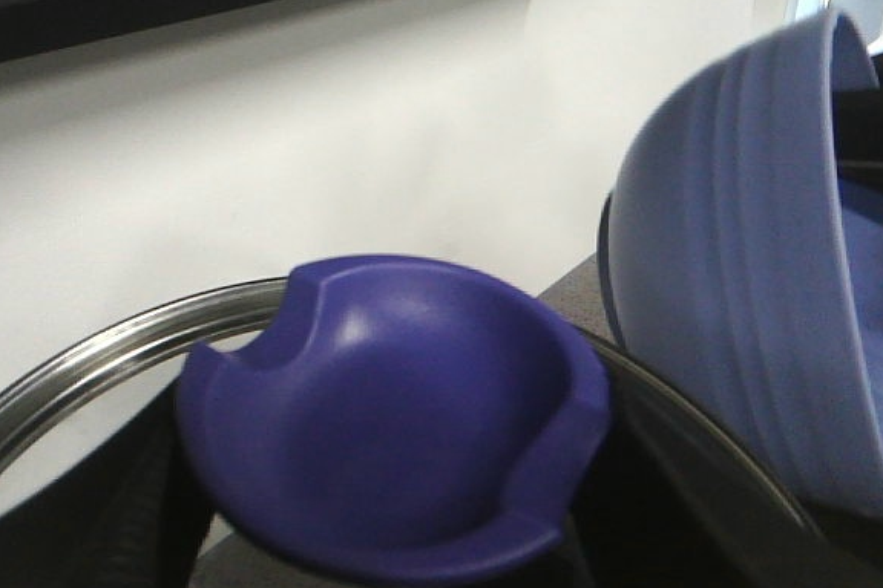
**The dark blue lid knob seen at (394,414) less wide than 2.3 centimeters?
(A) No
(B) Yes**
(A) No

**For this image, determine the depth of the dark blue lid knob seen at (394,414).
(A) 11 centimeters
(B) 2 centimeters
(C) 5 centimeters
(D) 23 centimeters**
(A) 11 centimeters

